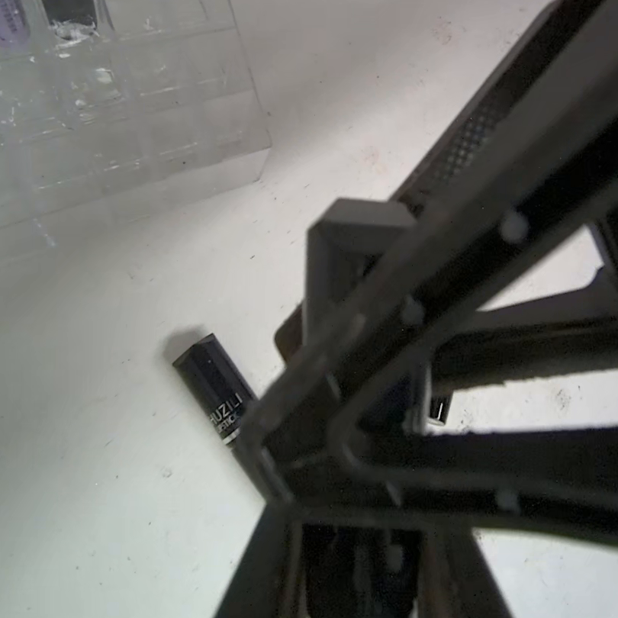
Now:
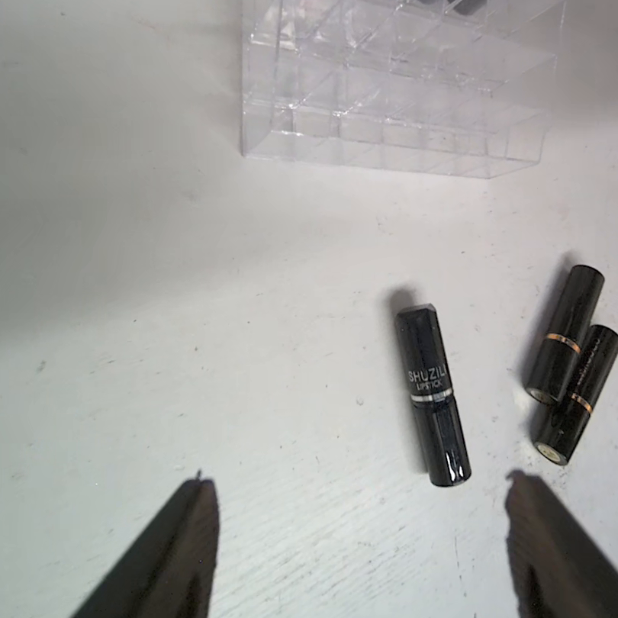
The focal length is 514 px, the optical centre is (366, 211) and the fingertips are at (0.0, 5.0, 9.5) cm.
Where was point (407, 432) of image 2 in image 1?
[236, 475]
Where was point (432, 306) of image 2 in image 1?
[211, 335]
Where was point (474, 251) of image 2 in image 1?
[267, 249]
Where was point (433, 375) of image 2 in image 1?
[226, 410]
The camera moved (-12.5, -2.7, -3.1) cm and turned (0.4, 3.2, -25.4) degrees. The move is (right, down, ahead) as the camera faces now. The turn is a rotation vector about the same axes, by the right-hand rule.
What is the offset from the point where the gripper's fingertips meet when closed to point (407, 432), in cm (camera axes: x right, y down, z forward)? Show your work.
In image 1: (236, 475)
Lens distortion: small
With the camera's turn undone = (236, 475) rotated by (-0.4, -3.2, 25.4) degrees = (101, 395)
Parallax in x = 101 - 407 = -306 px
Pixels from centre = 101 - 366 = -265 px
Depth = (focal length * move right - pixels from centre * move ahead) / parallax = (514 * (-12.5) - (-265) * (-3.1)) / (-306) = (-6425 - 821.5) / (-306) = -7246.5 / (-306) = 23.7 cm
Right of the camera ~ 1.9 cm
Down from the camera ~ 9.5 cm
Offset = (right, down, depth) - fingertips = (1.9, 9.5, 23.7) - (0.0, 5.0, 9.5) = (1.9, 4.5, 14.2) cm
Would the fingertips close on that exact spot? no
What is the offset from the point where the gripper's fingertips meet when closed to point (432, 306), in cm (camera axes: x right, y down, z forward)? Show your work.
In image 1: (211, 335)
Lens distortion: small
With the camera's turn undone = (211, 335) rotated by (-0.4, -3.2, 25.4) degrees = (140, 255)
Parallax in x = 140 - 432 = -292 px
Pixels from centre = 140 - 366 = -226 px
Depth = (focal length * move right - pixels from centre * move ahead) / parallax = (514 * (-12.5) - (-226) * (-3.1)) / (-292) = (-6425 - 700.6) / (-292) = -7125.6 / (-292) = 24.4 cm
Right of the camera ~ 3.1 cm
Down from the camera ~ 4.2 cm
Offset = (right, down, depth) - fingertips = (3.1, 4.2, 24.4) - (0.0, 5.0, 9.5) = (3.1, -0.8, 14.9) cm
Would the fingertips close on that exact spot? no
